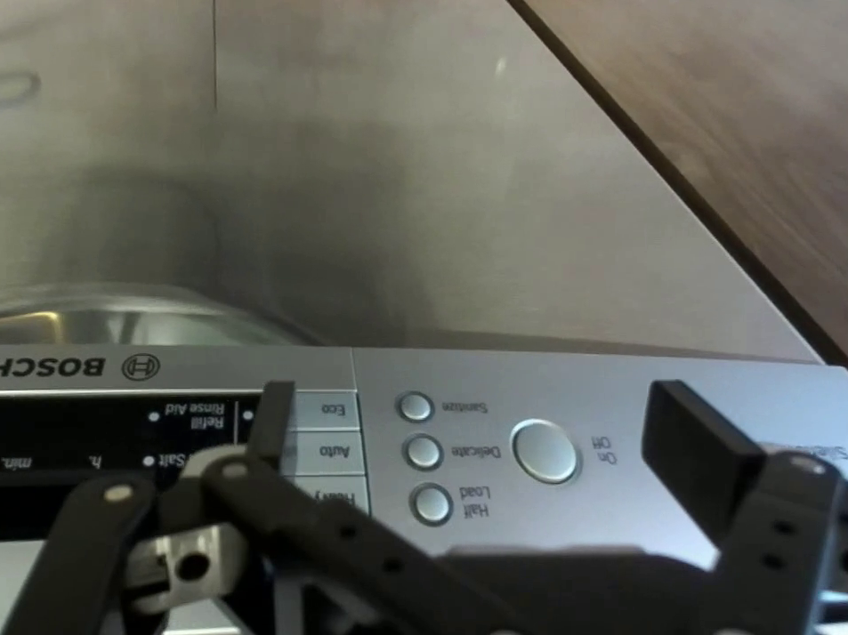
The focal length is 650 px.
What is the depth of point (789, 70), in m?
0.558
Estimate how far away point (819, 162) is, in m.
0.426
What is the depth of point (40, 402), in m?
0.198
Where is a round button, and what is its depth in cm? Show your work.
Location: (544, 449)
Endpoints: (518, 425), (570, 476)
Size in the image = sqrt((570 - 518)**2 + (476 - 425)**2) = 73 px
Real size ~ 2.3 cm
Depth = focal length * real size / size in the image = 650 * 2.3 / 73 = 20.5 cm
